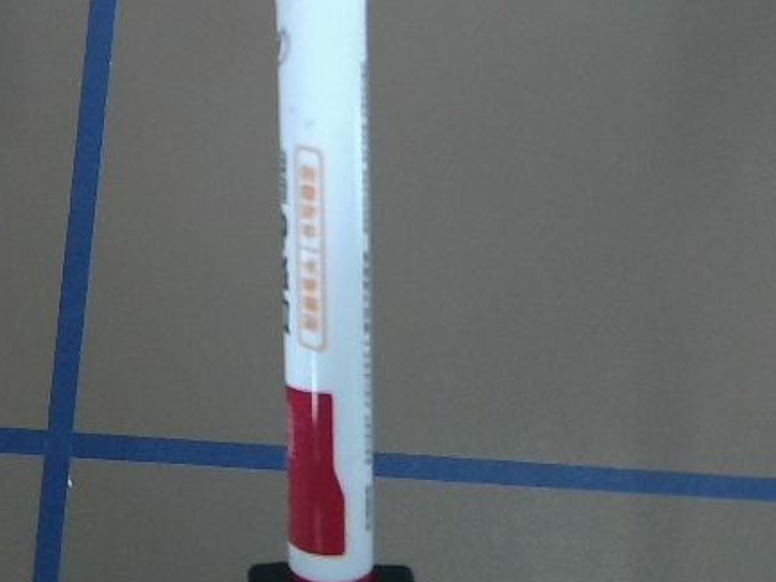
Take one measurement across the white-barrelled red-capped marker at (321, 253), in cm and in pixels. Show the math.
Actual size ≈ 1.3 cm
Edge pixels: (286, 254), (369, 252)
Apparent size = √((369 - 286)² + (254 - 252)²) = 83 px
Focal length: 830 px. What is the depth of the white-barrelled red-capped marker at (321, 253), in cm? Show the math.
Distance = focal length × actual size / apparent size = 830 × 1.3 / 83 = 13.0 cm
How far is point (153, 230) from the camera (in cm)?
32.6
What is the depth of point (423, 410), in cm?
33.8
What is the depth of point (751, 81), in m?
0.349
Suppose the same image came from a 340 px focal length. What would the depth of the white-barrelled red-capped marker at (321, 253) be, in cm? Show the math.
Distance = focal length × actual size / apparent size = 340 × 1.3 / 83 = 5.3 cm
